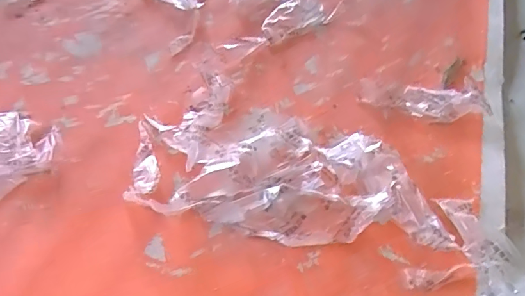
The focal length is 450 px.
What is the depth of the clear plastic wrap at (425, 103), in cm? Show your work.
Edges: (359, 101), (486, 101)
Physical size ≈ 23.0 cm
Size in pixels = 486 - 359 = 127 px
Distance from the camera = focal length × physical size / size in pixels = 450 × 23.0 / 127 = 81.5 cm
